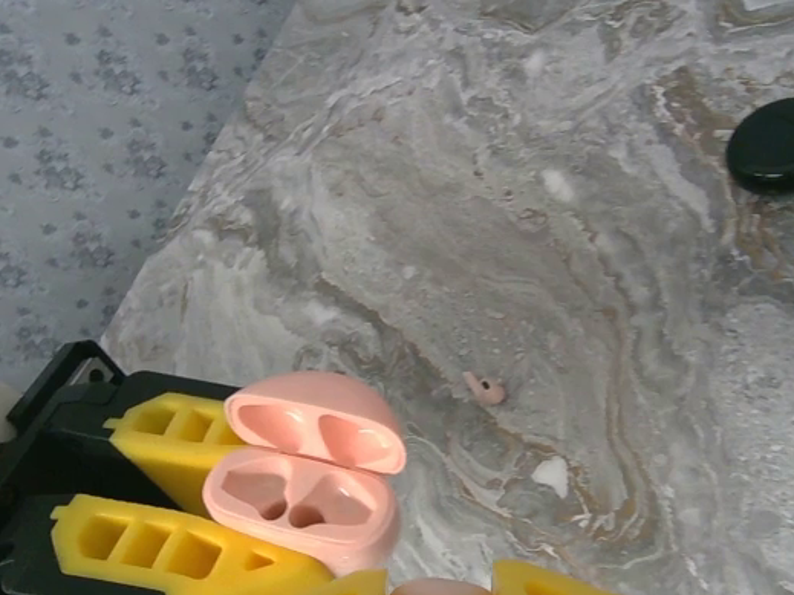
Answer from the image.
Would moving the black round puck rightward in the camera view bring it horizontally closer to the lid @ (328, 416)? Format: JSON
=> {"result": "no"}
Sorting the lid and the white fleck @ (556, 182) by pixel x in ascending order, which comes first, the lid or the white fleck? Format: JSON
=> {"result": "the lid"}
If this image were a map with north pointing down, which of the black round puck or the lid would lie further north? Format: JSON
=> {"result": "the lid"}
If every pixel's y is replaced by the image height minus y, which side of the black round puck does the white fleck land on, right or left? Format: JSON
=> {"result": "left"}
